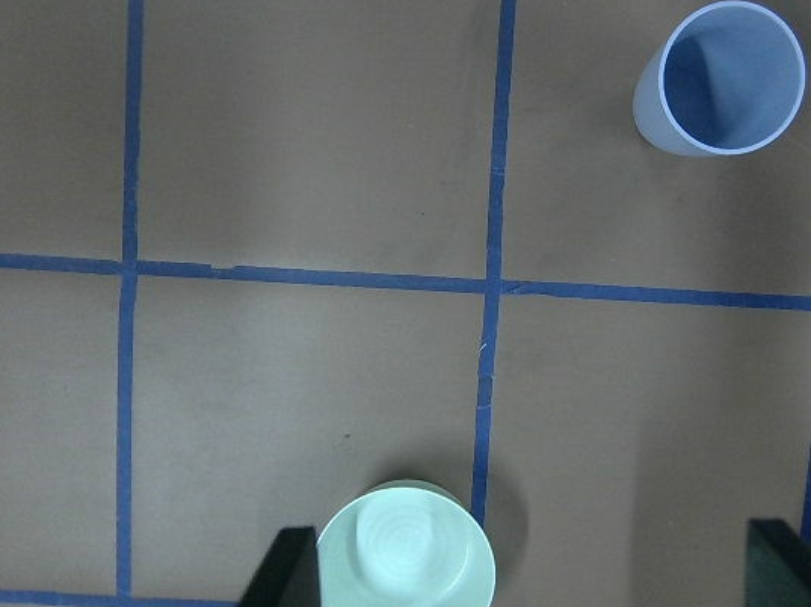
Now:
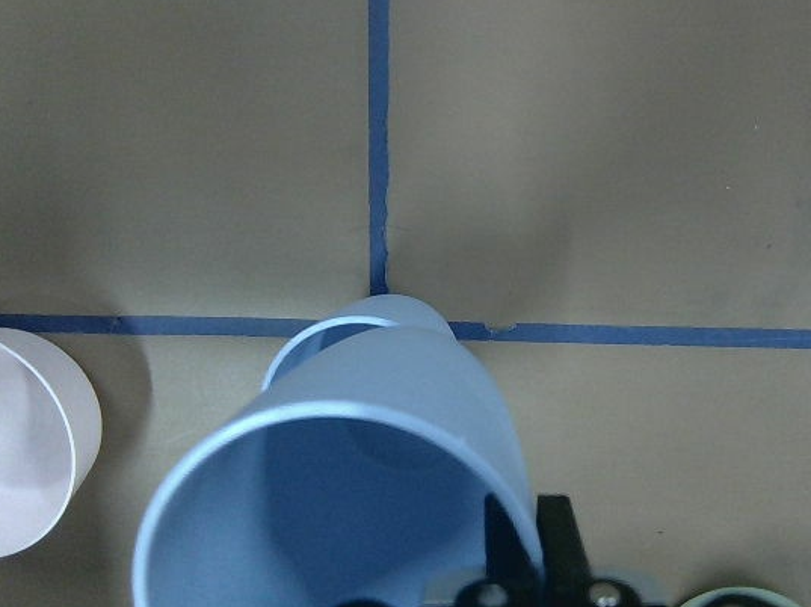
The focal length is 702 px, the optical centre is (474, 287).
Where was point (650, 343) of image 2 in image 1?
[336, 284]
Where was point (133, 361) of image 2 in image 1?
out of view
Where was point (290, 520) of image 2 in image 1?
out of view
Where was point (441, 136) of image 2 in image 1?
[179, 121]
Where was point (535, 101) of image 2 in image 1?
[249, 99]
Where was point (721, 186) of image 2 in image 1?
[386, 167]
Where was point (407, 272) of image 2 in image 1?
[151, 222]
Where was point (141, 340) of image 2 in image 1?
out of view
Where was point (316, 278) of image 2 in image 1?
[81, 225]
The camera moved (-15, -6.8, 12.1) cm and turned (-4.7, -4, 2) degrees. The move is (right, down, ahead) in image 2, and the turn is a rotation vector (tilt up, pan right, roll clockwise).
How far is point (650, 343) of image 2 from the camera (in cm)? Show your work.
Same point in image 1: (336, 284)
Lens distortion: small
Corrected for the turn = (336, 284) rotated by (4.7, 4, -2) degrees = (385, 231)
Shift in x = 385 - 650 = -265 px
Pixels from centre = 385 - 474 = -89 px
Depth = (focal length * move right - pixels from centre * move ahead) / shift = (702 * (-15) - (-89) * 12.1) / (-265) = (-10530 - (-1076.9)) / (-265) = -9453.1 / (-265) = 35.7 cm
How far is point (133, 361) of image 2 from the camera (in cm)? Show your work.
Same point in image 1: out of view, so can't triangulate
Depth: about 36.7 cm
